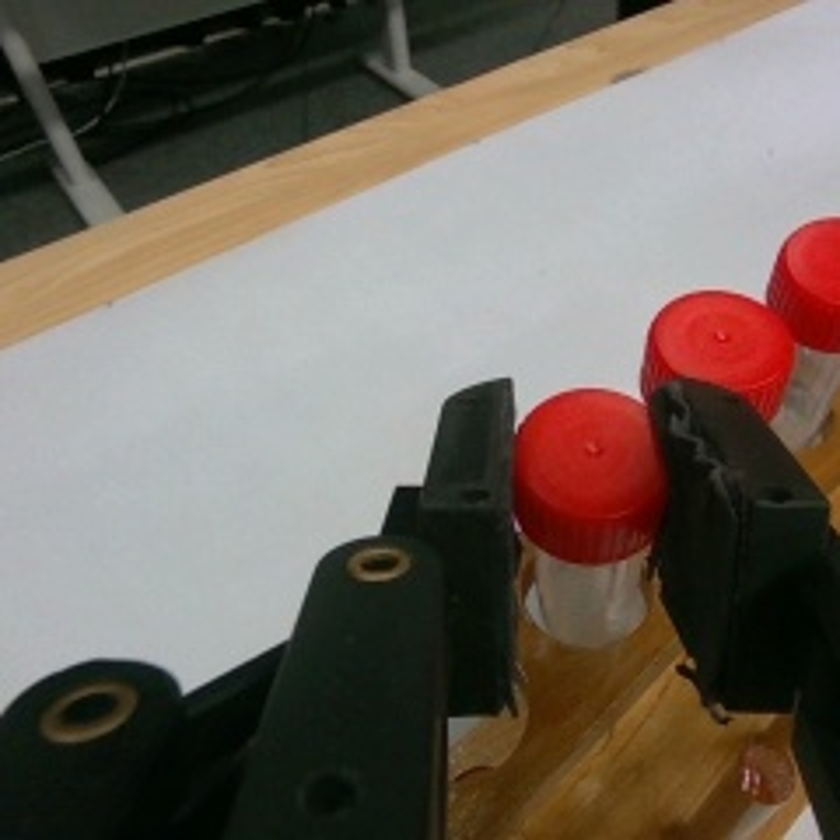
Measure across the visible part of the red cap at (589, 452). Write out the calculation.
Actual size: about 2.1 cm
Edge pixels: (589, 390), (589, 561)
Apparent size = 561 - 390 = 171 px
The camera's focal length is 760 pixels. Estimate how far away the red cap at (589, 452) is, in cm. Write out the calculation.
Distance = focal length * actual size / apparent size = 760 * 2.1 / 171 = 9.3 cm
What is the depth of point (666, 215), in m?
0.359
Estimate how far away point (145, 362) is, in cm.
29.8
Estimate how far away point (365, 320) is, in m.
0.312
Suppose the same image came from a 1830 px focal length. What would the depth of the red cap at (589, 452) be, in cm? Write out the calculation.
Distance = focal length * actual size / apparent size = 1830 * 2.1 / 171 = 22.5 cm
